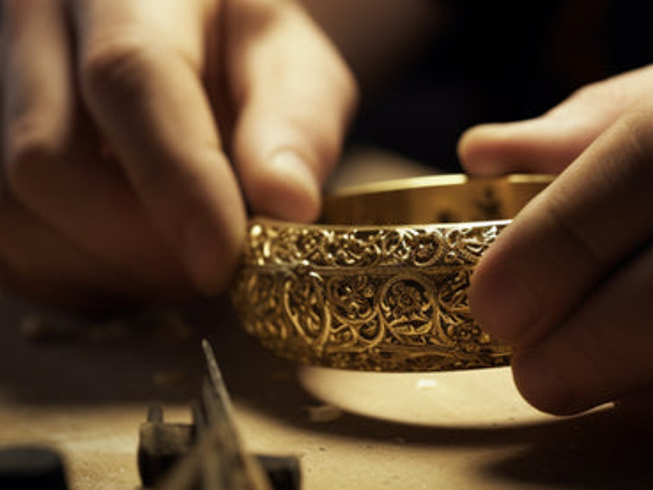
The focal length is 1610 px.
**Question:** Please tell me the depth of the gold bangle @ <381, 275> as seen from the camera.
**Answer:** The camera is 28.3 centimeters from the gold bangle @ <381, 275>.

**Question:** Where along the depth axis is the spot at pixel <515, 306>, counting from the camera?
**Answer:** Maybe 26.4 centimeters.

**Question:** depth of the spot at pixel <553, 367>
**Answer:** Estimated at 26.7 centimeters.

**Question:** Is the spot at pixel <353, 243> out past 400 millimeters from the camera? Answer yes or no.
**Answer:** no

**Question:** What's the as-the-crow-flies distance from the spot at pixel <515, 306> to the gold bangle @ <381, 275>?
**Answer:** The distance is about 3.0 centimeters.

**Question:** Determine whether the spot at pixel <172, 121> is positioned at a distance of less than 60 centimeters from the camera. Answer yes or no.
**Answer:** yes

